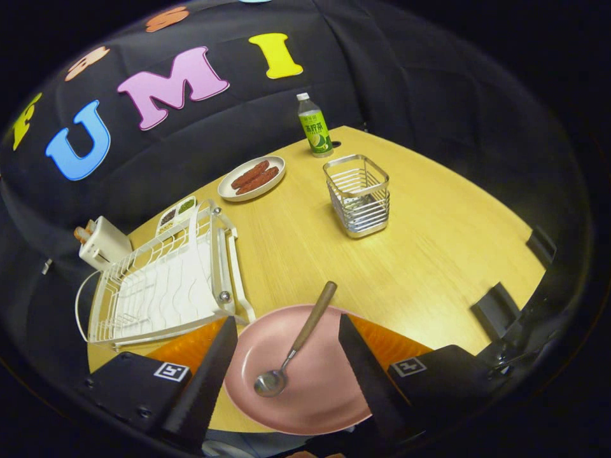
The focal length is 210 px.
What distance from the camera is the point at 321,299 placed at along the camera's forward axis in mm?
228

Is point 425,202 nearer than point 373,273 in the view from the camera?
No

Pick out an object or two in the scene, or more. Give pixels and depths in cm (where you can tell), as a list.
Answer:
- white box (102, 245)
- bottle (315, 125): 46.4 cm
- rack (161, 287): 35.3 cm
- plate (315, 394)
- small tray (177, 212): 55.2 cm

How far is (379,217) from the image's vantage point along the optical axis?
0.29m

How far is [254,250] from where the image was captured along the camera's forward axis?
14.28 inches

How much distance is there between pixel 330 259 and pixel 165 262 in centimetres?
38.7

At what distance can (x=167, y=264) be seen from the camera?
402 mm

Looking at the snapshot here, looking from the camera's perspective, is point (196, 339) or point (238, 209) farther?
point (238, 209)

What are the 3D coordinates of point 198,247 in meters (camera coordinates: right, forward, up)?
(-0.231, 0.411, -0.044)

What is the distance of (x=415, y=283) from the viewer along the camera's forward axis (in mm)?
230

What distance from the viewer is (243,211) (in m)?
0.47

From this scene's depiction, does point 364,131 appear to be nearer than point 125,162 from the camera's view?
No

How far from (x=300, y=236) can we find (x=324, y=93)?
76.9cm

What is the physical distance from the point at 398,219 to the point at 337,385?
0.28m

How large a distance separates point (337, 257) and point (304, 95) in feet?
1.46

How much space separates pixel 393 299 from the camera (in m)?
0.23

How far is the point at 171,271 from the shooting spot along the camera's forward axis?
14.96 inches

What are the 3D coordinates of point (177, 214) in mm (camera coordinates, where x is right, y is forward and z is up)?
(-381, 541, 56)
